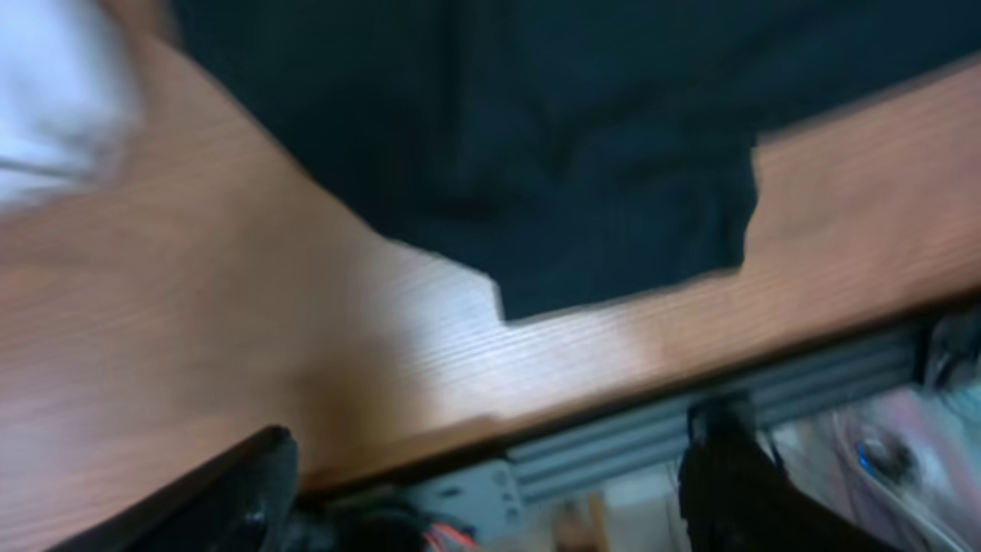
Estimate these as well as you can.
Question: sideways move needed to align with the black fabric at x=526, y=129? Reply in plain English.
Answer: The left/right gap between the gripper fingers and the black fabric at x=526, y=129 measures 19 mm to the right.

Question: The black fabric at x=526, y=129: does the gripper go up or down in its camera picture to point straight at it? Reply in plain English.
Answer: To line up on the black fabric at x=526, y=129, the camera view shows the gripper should go up.

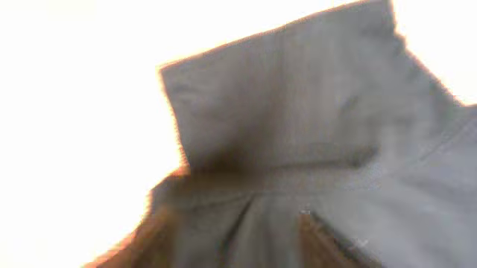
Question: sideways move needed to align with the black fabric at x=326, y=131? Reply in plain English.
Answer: The left/right gap between the gripper fingers and the black fabric measures 56 mm to the right.

